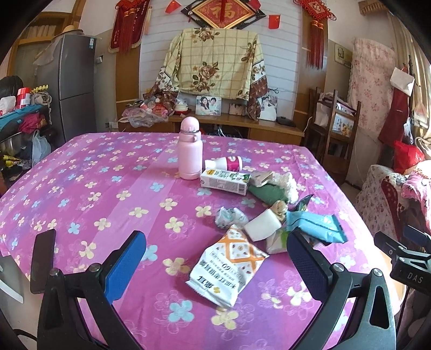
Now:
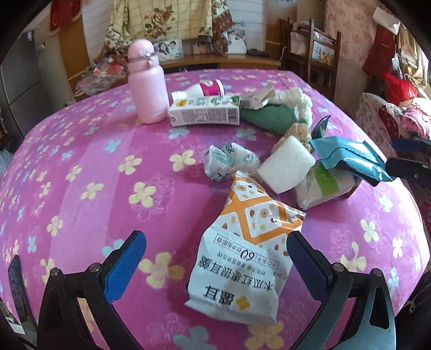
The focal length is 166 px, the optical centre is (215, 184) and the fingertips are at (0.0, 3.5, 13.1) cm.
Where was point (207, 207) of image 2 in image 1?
[211, 240]
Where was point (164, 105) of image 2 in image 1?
[198, 170]
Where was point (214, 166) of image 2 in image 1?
[221, 219]
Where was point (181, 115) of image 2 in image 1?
[209, 180]
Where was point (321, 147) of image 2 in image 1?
[291, 218]
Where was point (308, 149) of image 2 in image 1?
[281, 217]
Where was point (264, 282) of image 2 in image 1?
[231, 284]
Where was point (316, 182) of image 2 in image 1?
[280, 239]
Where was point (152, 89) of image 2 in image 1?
[192, 157]
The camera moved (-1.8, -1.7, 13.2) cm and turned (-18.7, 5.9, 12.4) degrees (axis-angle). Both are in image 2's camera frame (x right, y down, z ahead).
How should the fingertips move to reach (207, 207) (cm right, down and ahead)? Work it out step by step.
Same point in image 1: (211, 240)
Lens distortion: too large to triangulate
Depth by eye ~ 17.7 cm
Right of the camera = (x - centre x) * depth / focal length = (207 - 215) * 17.7 / 166 = -0.9 cm
Down from the camera = (y - centre y) * depth / focal length = (207 - 184) * 17.7 / 166 = 2.5 cm
Offset = (right, down, depth) - fingertips = (-0.9, 2.5, 17.7) - (0.0, 3.5, 13.1) = (-0.9, -1.0, 4.6) cm
If I closed now, would that point be between the fingertips? no
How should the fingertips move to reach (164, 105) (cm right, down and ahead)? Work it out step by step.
Same point in image 1: (198, 170)
Lens distortion: too large to triangulate
Depth by eye ~ 28.0 cm
Right of the camera ~ -9.7 cm
Down from the camera ~ -15.1 cm
Offset = (right, down, depth) - fingertips = (-9.7, -15.1, 28.0) - (0.0, 3.5, 13.1) = (-9.7, -18.6, 14.9) cm
If I closed now, would that point be between the fingertips? no
